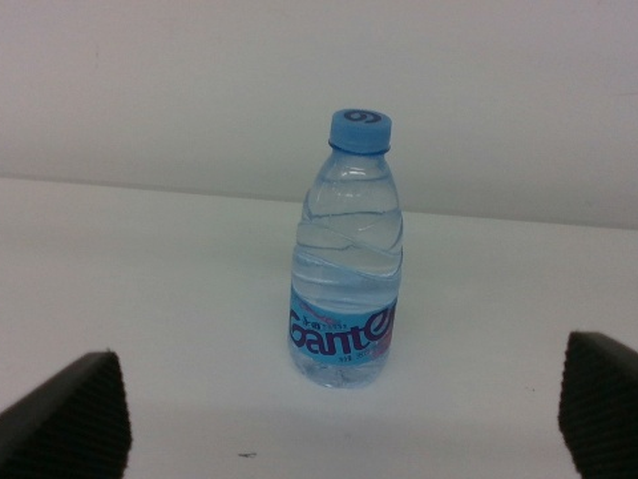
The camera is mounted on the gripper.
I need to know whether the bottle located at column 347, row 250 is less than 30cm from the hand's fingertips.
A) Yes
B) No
A
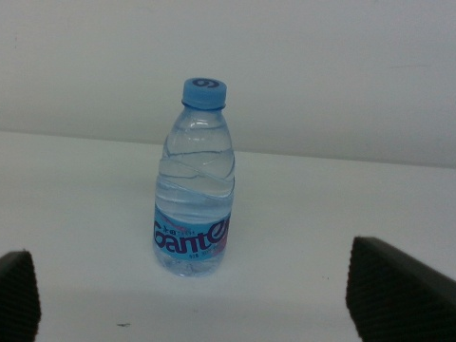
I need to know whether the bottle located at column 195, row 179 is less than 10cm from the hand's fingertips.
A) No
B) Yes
A
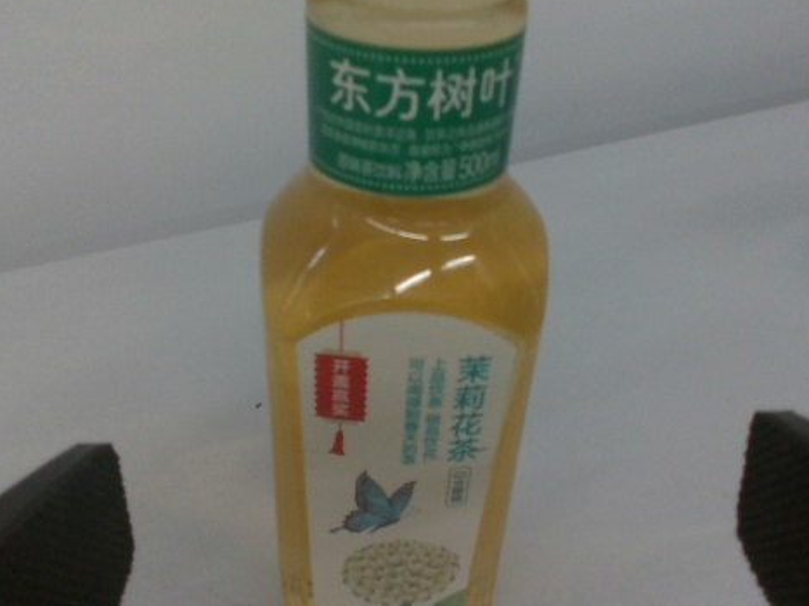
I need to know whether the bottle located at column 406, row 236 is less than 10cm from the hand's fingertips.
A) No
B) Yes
B
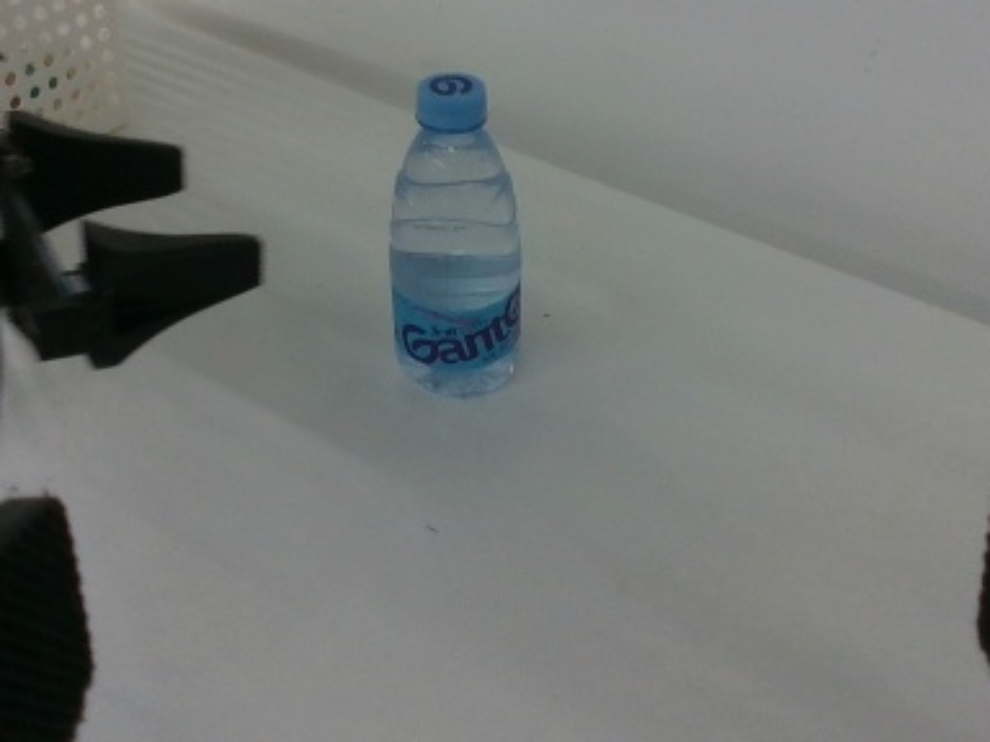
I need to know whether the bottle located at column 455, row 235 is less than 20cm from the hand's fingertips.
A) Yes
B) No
B
